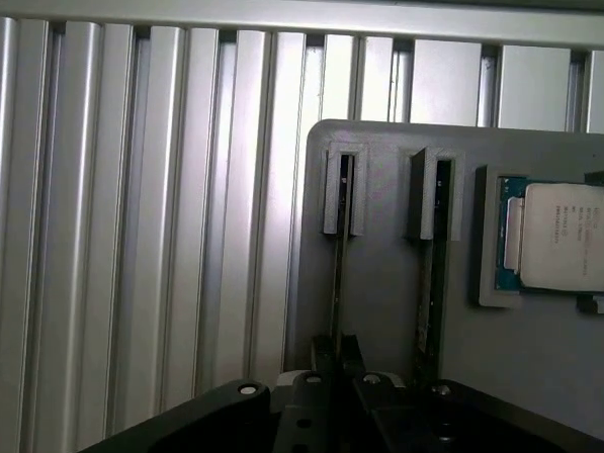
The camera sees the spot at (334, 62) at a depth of 7 in.
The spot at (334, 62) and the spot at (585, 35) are 4 in apart.
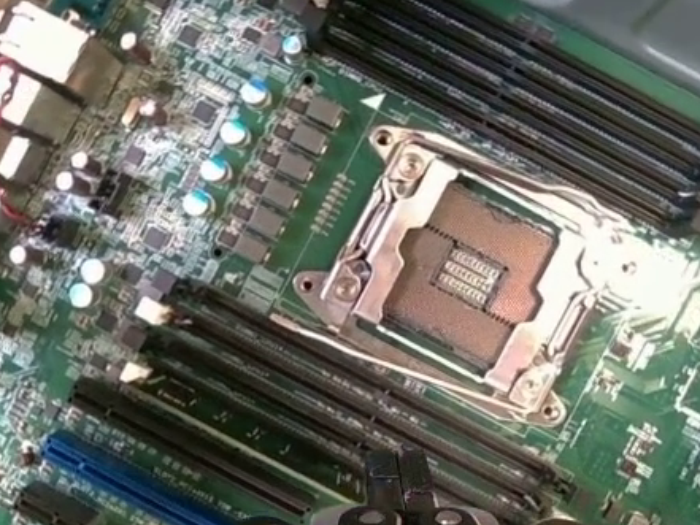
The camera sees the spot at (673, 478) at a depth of 8 in.
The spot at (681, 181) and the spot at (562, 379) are 3 in apart.
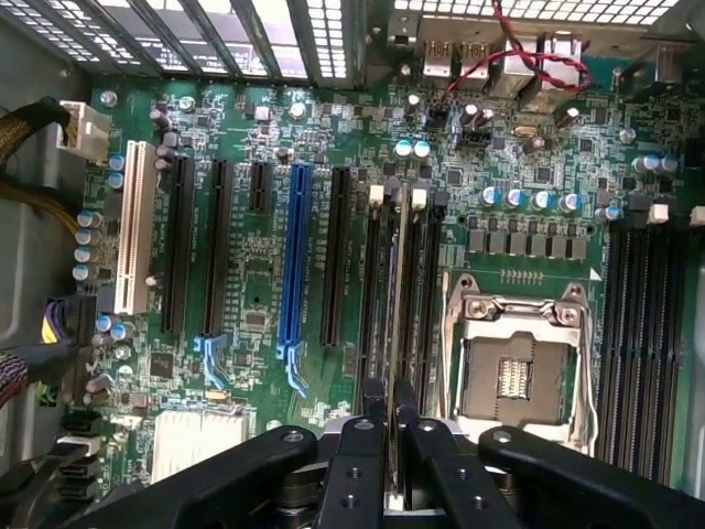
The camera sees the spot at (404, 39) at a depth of 8 in.
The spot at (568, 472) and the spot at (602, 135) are 8 in apart.
